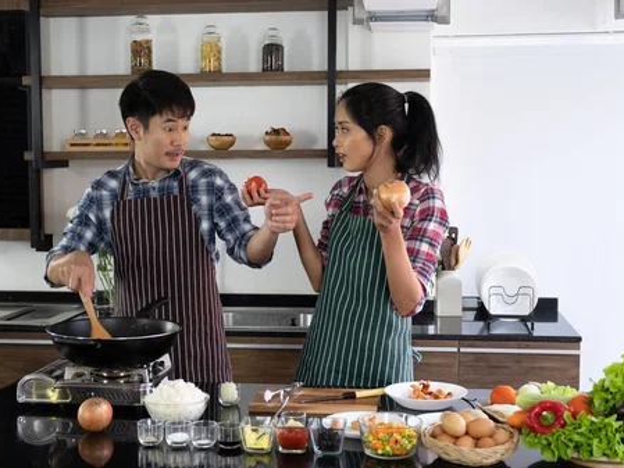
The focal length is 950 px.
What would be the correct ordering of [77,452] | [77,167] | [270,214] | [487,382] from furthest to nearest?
[77,167], [487,382], [270,214], [77,452]

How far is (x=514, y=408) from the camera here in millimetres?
2233

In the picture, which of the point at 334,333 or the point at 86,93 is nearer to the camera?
the point at 334,333

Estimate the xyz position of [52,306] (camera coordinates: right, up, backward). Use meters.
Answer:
(-1.23, -0.34, -4.45)

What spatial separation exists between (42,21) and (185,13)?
68 centimetres

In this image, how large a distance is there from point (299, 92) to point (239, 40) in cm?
37

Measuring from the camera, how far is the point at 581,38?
13.8 ft

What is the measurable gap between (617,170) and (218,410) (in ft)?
8.44

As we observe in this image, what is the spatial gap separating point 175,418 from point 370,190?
37.4 inches

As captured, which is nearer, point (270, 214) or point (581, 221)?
point (270, 214)

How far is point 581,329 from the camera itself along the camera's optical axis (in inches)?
170

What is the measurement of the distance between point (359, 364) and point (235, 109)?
200 cm

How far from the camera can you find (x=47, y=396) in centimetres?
240

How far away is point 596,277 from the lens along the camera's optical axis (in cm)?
430

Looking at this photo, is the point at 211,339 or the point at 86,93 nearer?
the point at 211,339

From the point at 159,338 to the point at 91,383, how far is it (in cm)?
24

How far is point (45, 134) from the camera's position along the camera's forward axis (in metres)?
4.40

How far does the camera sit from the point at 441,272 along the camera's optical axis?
4.09 meters

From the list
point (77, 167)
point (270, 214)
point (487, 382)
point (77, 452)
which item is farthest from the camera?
point (77, 167)

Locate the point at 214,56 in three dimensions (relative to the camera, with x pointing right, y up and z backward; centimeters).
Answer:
(-43, 79, -419)

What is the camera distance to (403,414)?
82.8 inches

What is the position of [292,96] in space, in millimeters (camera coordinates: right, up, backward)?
(-89, 631, -4343)

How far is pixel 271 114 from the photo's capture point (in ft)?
14.3
